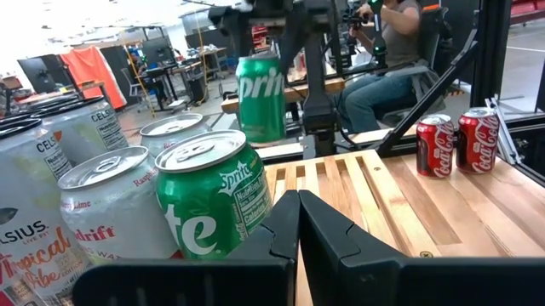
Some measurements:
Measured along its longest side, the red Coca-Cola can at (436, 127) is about 13 centimeters.
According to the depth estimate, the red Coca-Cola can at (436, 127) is 53 centimeters from the camera.
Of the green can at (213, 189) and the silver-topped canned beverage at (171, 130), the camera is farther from the silver-topped canned beverage.
